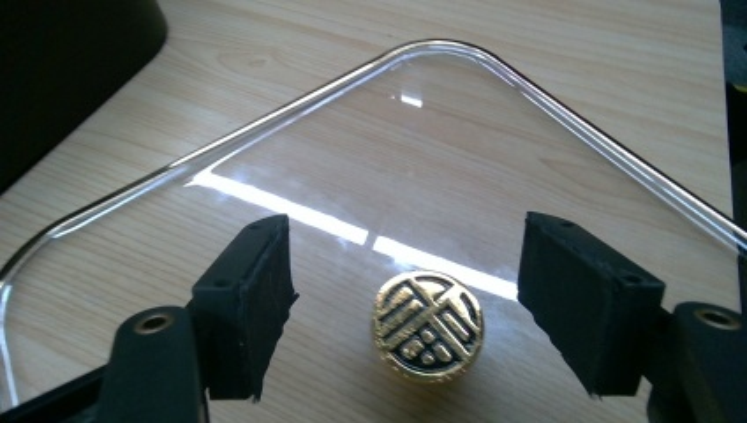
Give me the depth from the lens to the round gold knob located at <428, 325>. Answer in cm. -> Depth: 11.7 centimeters.
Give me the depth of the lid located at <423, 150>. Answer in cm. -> Depth: 18.0 centimeters.
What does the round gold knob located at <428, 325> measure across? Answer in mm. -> Close to 34 millimeters.
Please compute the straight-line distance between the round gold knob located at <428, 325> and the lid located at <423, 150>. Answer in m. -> Roughly 0.090 meters.
